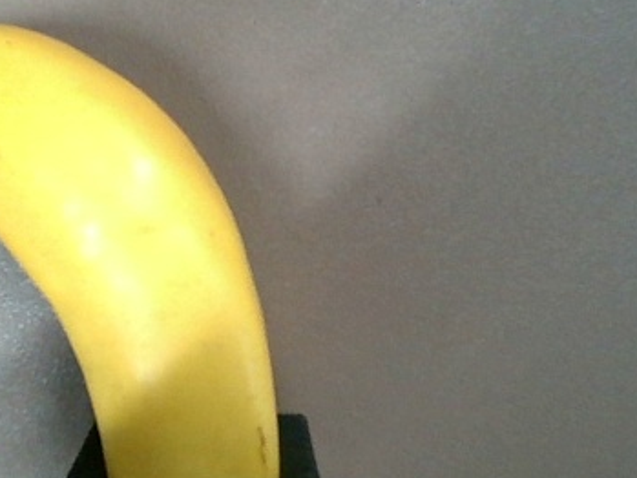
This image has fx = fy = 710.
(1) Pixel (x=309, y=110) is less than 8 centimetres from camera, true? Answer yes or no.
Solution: No
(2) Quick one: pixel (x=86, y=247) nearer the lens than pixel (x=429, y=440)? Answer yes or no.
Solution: Yes
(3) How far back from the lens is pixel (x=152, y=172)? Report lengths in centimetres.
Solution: 12.1
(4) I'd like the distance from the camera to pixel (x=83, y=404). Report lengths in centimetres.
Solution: 15.8
